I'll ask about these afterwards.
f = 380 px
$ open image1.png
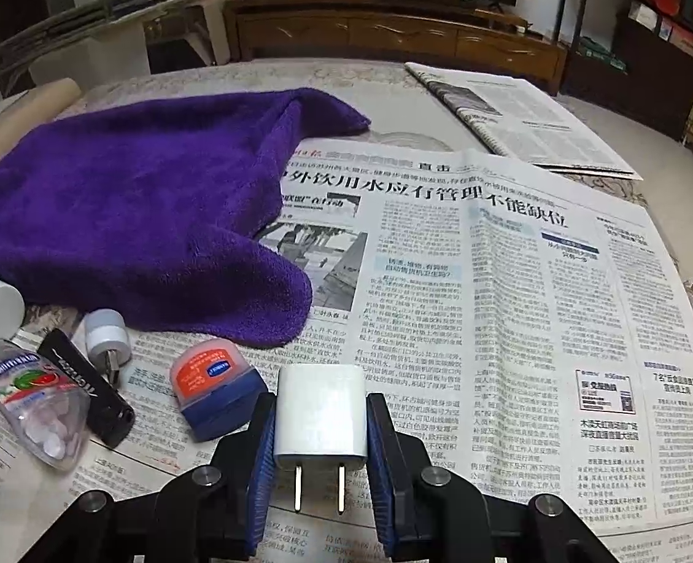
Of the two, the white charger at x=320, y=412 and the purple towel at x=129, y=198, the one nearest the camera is the white charger.
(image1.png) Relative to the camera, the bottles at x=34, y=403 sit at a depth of 0.11 meters.
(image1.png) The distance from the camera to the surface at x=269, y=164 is 0.22 meters.
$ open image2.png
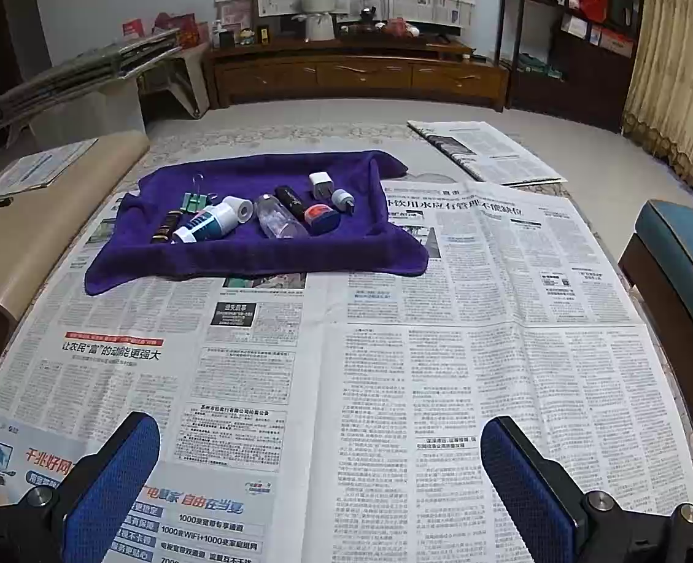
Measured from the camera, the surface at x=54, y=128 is 1.26 meters away.
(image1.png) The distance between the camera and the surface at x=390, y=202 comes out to 0.25 meters.
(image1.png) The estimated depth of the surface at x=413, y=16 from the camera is 1.57 meters.
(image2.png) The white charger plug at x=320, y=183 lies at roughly 0.48 meters from the camera.
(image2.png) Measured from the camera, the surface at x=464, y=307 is 0.37 meters away.
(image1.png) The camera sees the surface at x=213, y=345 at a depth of 0.15 meters.
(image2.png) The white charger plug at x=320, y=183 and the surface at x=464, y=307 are 0.24 meters apart.
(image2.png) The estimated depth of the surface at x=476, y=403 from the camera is 0.29 meters.
